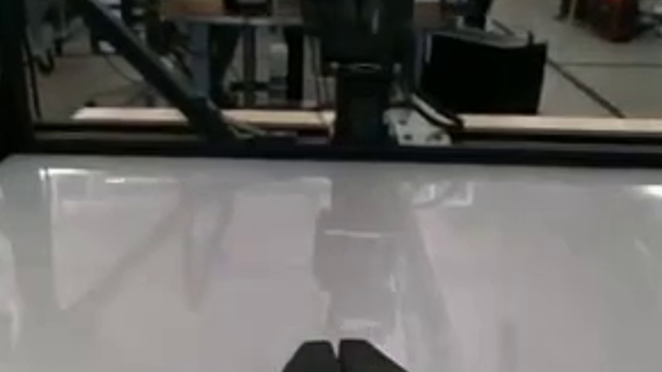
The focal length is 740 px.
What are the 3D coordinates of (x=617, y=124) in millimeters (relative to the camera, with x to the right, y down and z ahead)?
(320, -67, 876)

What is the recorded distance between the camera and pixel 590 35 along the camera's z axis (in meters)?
5.511

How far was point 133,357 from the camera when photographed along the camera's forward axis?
41.6 cm

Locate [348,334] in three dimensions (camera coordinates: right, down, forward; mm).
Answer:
(10, 91, 451)

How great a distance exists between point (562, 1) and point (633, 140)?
517.2cm

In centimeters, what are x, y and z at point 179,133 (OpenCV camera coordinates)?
(-16.1, -5.4, 77.5)

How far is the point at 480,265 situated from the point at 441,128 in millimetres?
264

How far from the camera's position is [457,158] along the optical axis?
751 millimetres

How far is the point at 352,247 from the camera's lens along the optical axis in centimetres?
56.8

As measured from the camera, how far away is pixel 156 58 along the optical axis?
72.4cm

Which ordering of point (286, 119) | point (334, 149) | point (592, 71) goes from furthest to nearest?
point (592, 71)
point (286, 119)
point (334, 149)

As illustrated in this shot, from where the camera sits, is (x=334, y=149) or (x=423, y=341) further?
(x=334, y=149)

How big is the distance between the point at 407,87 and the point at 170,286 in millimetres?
367

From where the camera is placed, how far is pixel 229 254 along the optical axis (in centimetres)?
54.6

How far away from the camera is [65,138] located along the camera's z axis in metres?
0.752

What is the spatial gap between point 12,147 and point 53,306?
0.340 metres

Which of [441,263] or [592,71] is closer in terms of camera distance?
[441,263]

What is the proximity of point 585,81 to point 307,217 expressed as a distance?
3.950 m

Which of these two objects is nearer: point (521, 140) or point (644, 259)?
point (644, 259)

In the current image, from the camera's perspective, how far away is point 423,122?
785 millimetres

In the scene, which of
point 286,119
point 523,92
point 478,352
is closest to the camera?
point 478,352

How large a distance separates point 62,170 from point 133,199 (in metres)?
0.112

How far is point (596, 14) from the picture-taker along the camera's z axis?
5.559 metres
